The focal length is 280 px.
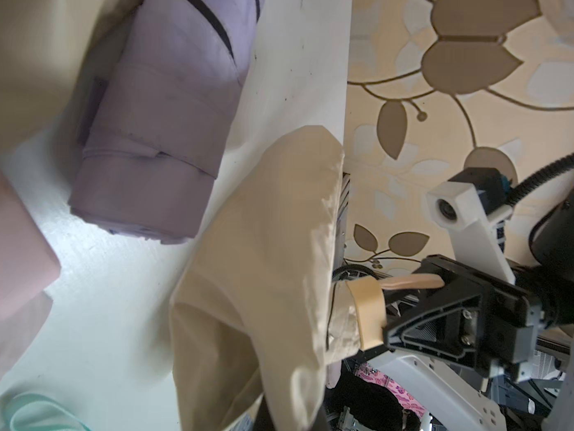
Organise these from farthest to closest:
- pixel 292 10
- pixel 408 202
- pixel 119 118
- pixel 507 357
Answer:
1. pixel 408 202
2. pixel 292 10
3. pixel 507 357
4. pixel 119 118

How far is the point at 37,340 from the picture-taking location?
13.1 cm

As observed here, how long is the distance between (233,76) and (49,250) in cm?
10.7

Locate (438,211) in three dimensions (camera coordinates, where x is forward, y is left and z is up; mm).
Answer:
(249, -138, 3)

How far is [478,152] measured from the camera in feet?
1.607

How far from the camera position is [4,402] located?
0.125m

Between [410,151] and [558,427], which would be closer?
[558,427]

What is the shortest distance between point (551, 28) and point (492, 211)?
0.334 m

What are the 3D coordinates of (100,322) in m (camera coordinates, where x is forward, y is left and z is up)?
(0.158, 0.106, -0.057)

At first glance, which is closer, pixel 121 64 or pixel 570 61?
pixel 121 64

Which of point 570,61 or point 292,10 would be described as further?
point 570,61

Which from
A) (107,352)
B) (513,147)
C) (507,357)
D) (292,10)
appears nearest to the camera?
(107,352)

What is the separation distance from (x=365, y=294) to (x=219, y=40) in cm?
18.9

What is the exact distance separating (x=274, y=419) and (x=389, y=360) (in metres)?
0.344

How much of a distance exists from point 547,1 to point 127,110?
0.526 metres

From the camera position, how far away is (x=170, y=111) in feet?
0.393

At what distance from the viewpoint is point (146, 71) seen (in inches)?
4.56

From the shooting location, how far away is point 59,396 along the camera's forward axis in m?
0.145

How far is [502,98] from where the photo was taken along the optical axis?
434 mm

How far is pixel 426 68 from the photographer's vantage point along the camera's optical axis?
46.0cm

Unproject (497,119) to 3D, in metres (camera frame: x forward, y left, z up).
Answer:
(0.452, -0.350, 0.148)

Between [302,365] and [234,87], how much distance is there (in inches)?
5.07

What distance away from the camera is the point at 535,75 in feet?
1.316
